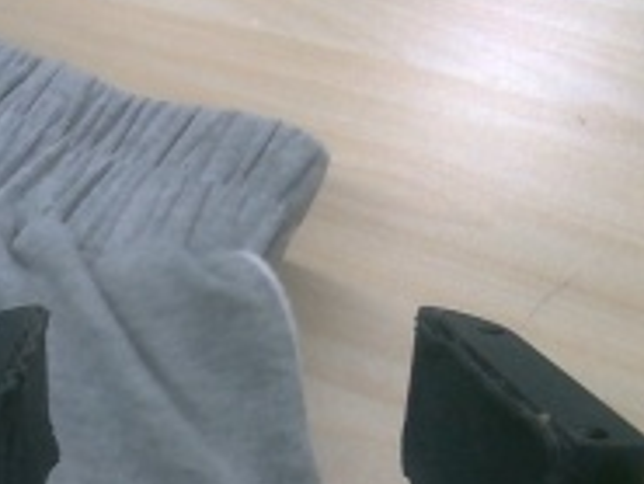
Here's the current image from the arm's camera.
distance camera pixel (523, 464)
I'd say 3.1 inches.
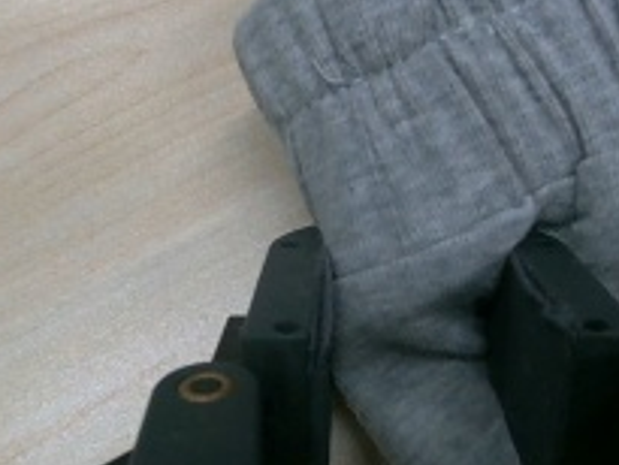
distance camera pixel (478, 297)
I'd say 3.3 inches.
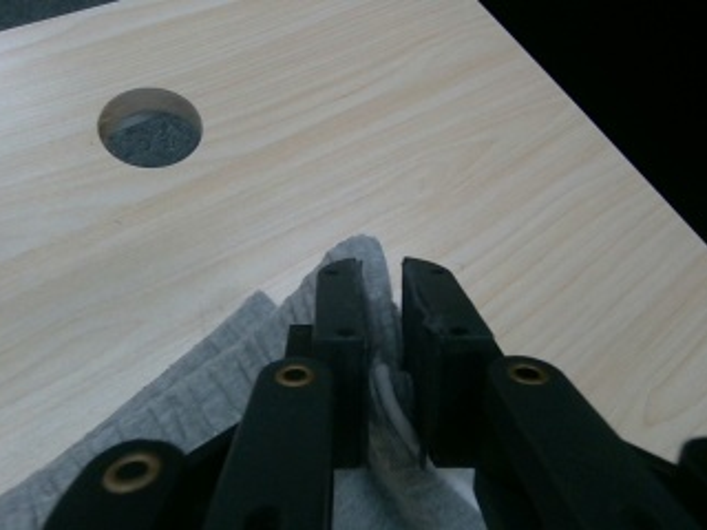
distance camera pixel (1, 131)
I'd say 8.7 inches.
